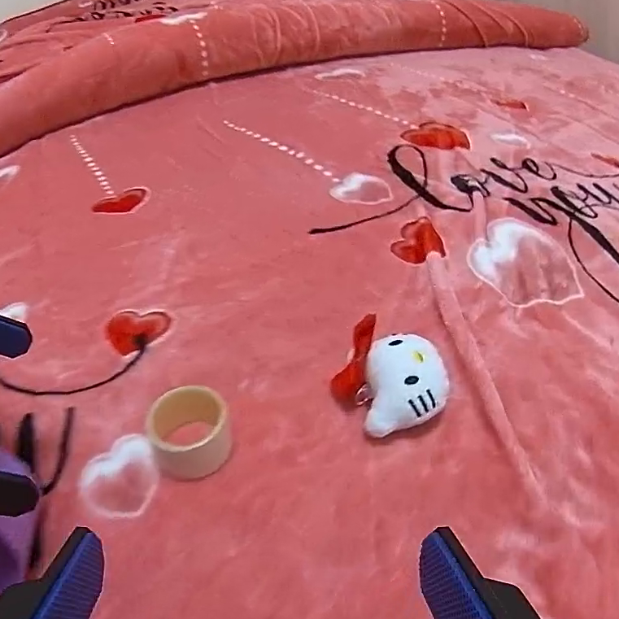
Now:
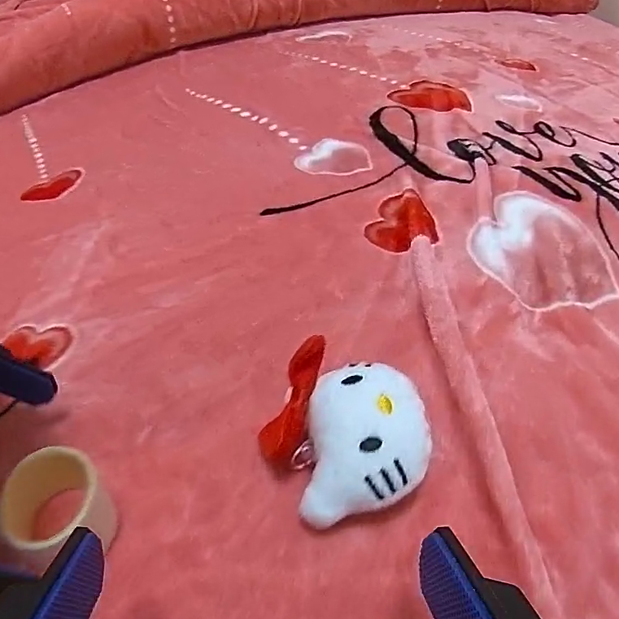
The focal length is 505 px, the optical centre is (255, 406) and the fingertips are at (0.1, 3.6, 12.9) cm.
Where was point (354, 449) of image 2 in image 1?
[401, 383]
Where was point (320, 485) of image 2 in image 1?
[378, 407]
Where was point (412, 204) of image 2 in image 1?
[426, 228]
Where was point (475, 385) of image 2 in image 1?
[476, 353]
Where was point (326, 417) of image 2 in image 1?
[380, 365]
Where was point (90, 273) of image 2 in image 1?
[177, 273]
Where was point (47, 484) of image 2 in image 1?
[188, 410]
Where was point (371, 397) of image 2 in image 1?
[409, 352]
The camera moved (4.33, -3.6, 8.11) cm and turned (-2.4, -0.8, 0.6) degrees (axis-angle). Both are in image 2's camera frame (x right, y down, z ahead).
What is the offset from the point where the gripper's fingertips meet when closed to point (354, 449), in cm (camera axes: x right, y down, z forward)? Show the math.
In image 1: (401, 383)
Lens distortion: small
Corrected for the turn = (401, 383) rotated by (2.4, 0.8, -0.6) degrees = (409, 360)
Disparity in y = 360 - 449 = -89 px
Pixels from centre = 360 - 406 = -46 px
Depth = (focal length * move down - pixels from centre * move ahead) / disparity = (505 * (-3.6) - (-46) * 8.11) / (-89) = (-1818 - (-373.06)) / (-89) = -1444.94 / (-89) = 16.2 cm
Right of the camera = (x - centre x) * depth / focal length = (354 - 255) * 16.2 / 505 = 3.2 cm
Down from the camera = (y - centre y) * depth / focal length = (449 - 406) * 16.2 / 505 = 1.4 cm
Offset = (right, down, depth) - fingertips = (3.2, 1.4, 16.2) - (0.1, 3.6, 12.9) = (3.1, -2.2, 3.3) cm
Between the fingers? no
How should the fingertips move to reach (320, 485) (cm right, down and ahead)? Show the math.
In image 1: (378, 407)
Lens distortion: small
Corrected for the turn = (378, 407) rotated by (2.4, 0.8, -0.6) degrees = (385, 384)
Disparity in y = 384 - 485 = -101 px
Pixels from centre = 384 - 406 = -22 px
Depth = (focal length * move down - pixels from centre * move ahead) / disparity = (505 * (-3.6) - (-22) * 8.11) / (-101) = (-1818 - (-178.42)) / (-101) = -1639.58 / (-101) = 16.2 cm
Right of the camera = (x - centre x) * depth / focal length = (320 - 255) * 16.2 / 505 = 2.1 cm
Down from the camera = (y - centre y) * depth / focal length = (485 - 406) * 16.2 / 505 = 2.5 cm
Offset = (right, down, depth) - fingertips = (2.1, 2.5, 16.2) - (0.1, 3.6, 12.9) = (2.0, -1.1, 3.3) cm
Between the fingers? no
